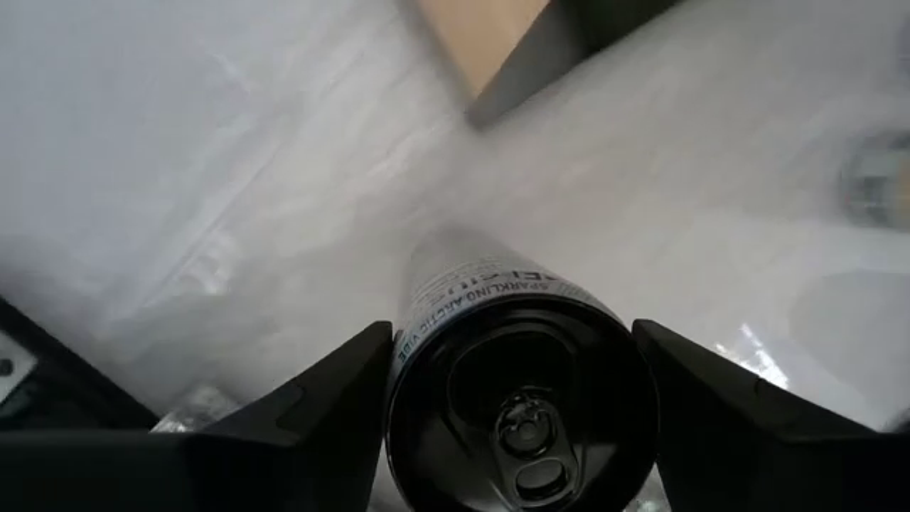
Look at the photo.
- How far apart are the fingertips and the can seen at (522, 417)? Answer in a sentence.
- I estimate 2.9 centimeters.
